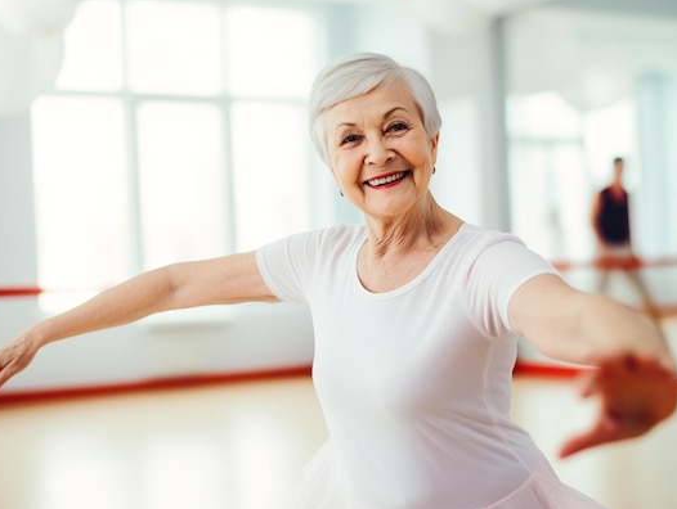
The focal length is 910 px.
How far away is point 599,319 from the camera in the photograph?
0.84 metres

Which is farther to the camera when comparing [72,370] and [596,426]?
[72,370]

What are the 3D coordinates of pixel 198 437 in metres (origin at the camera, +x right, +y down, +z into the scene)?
(-0.73, 0.96, 4.72)

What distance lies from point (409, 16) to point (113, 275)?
323 centimetres

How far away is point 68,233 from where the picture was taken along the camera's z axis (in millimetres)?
7328

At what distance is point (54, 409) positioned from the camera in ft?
20.0

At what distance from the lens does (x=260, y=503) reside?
331 centimetres

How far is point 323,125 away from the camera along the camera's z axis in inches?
50.5

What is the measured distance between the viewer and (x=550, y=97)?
21.2 ft

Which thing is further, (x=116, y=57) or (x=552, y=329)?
(x=116, y=57)

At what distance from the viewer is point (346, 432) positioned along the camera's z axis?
4.20 ft

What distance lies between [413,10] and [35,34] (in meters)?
3.48

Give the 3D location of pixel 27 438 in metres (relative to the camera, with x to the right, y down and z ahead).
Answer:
(-1.69, 1.00, 4.92)

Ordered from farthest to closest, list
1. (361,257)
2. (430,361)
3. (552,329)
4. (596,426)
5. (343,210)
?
1. (343,210)
2. (361,257)
3. (430,361)
4. (552,329)
5. (596,426)

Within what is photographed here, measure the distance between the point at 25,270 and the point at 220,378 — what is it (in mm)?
1706

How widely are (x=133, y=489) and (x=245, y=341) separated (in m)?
3.84

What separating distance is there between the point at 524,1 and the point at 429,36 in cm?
90

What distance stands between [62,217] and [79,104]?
924mm

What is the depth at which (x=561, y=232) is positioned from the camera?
654cm

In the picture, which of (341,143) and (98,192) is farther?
(98,192)

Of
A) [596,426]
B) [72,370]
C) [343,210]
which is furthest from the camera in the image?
[343,210]

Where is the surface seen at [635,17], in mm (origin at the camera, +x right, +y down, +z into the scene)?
(1902, -1522, 5830)

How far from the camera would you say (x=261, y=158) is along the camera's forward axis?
26.6 feet
